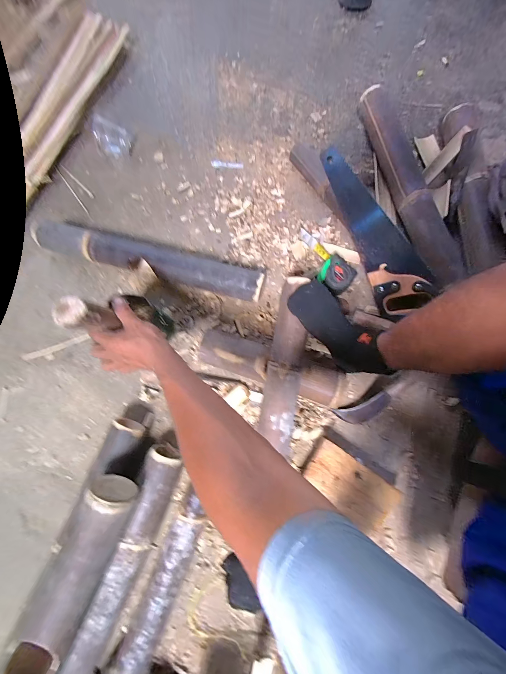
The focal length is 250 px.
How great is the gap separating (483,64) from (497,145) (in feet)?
0.942

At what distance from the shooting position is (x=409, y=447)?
526 millimetres

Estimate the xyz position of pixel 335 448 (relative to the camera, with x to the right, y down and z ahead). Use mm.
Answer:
(162, 219, 495)

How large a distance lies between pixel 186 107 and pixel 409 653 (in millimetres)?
1026

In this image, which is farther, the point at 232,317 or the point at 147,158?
the point at 147,158

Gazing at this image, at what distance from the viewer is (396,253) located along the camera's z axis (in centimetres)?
55.1

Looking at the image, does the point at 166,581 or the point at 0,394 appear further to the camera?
the point at 0,394

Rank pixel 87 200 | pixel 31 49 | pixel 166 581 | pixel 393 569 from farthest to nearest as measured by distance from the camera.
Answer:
1. pixel 31 49
2. pixel 87 200
3. pixel 166 581
4. pixel 393 569

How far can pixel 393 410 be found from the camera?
1.795 ft

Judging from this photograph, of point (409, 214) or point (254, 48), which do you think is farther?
point (254, 48)

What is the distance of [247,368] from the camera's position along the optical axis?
20.38 inches

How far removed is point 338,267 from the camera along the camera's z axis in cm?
56.5

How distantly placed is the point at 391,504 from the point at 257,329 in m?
0.429

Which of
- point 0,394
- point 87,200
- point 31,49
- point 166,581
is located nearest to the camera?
point 166,581

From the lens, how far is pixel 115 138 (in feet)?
2.115

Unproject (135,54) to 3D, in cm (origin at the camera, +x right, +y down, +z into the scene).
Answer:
(-33.8, -81.2, 72.3)

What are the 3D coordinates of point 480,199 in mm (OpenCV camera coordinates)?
(515, -313, 571)

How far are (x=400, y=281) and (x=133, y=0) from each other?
127.6cm

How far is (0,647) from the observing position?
0.454 meters

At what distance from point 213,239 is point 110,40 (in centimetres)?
65.6

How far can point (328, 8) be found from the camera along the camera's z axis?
2.384ft

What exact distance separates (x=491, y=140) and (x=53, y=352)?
1211 millimetres

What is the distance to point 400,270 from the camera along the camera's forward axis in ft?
1.786
